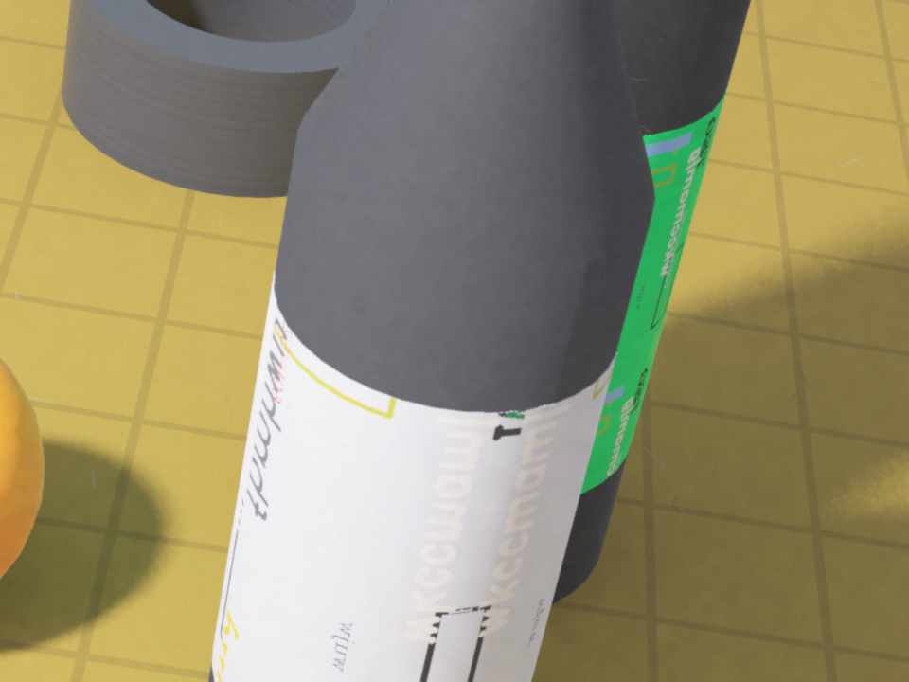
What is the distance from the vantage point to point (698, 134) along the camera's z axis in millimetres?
644

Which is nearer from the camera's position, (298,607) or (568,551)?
(298,607)

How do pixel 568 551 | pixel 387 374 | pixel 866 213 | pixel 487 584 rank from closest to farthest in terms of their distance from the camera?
1. pixel 387 374
2. pixel 487 584
3. pixel 568 551
4. pixel 866 213

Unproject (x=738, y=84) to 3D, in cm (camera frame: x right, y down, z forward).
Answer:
(10.6, -9.6, 98.2)

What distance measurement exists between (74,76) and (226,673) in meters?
0.319

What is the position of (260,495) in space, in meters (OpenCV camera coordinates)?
(-0.043, 0.034, 0.576)

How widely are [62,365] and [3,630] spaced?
4.57 inches

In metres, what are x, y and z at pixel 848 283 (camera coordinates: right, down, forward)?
(0.133, -0.019, 0.883)

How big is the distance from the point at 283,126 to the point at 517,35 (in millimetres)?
349

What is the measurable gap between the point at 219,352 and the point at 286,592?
0.727 feet

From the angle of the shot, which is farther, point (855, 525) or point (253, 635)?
point (855, 525)

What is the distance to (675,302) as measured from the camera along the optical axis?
856mm

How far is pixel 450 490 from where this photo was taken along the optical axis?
549 millimetres

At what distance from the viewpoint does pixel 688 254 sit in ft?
2.890

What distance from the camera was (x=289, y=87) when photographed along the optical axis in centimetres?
84.0

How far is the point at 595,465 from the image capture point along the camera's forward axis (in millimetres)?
698

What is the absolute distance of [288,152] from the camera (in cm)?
85.6

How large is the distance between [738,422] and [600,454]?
0.398 feet

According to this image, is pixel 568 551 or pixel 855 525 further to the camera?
pixel 855 525

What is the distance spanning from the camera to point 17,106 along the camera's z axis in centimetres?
88.2

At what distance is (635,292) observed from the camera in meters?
0.663

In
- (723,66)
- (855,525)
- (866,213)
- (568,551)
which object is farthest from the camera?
(866,213)

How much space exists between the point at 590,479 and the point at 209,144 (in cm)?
21.3
